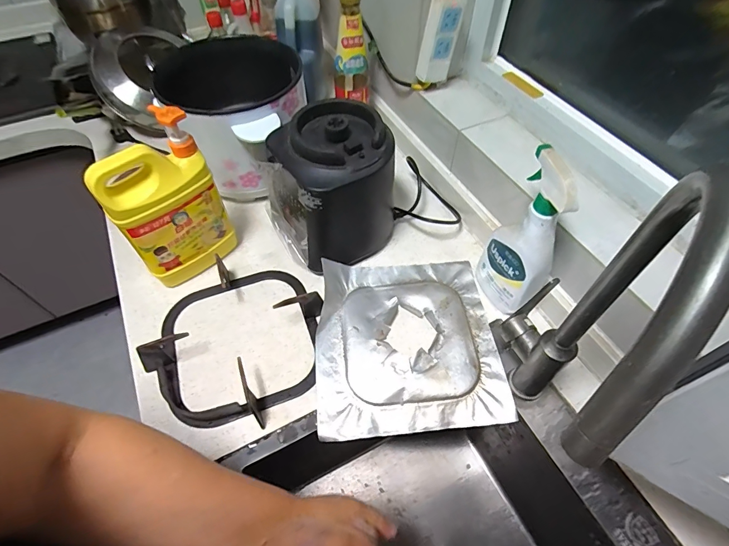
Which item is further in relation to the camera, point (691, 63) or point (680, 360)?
point (691, 63)

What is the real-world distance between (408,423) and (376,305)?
0.592 feet

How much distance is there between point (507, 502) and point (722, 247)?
62.2 centimetres

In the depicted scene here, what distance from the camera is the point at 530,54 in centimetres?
79.9

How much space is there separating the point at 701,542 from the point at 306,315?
554mm

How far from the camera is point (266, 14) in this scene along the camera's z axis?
0.988 m

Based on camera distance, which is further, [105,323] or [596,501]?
[105,323]

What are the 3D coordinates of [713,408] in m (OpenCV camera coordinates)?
(0.205, 0.079, 0.231)

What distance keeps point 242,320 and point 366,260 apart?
0.222 meters

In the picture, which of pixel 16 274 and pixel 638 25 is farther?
pixel 16 274

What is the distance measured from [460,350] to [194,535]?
0.393 meters

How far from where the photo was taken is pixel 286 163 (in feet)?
1.799

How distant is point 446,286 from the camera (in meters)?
0.642

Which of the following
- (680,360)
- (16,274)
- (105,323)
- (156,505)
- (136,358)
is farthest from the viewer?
(105,323)

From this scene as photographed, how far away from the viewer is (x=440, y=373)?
0.554 m

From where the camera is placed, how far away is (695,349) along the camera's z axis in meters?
0.176

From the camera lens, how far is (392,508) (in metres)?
0.652

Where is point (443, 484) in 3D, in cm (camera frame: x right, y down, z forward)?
(13.7, 36.6, 68.2)

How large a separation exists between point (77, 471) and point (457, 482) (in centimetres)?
58.6

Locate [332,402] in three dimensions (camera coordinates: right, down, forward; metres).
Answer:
(-0.044, 0.176, 0.535)

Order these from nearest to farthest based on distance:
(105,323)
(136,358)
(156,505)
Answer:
1. (156,505)
2. (136,358)
3. (105,323)

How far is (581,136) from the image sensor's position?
58.9cm

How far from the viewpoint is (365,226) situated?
0.617m
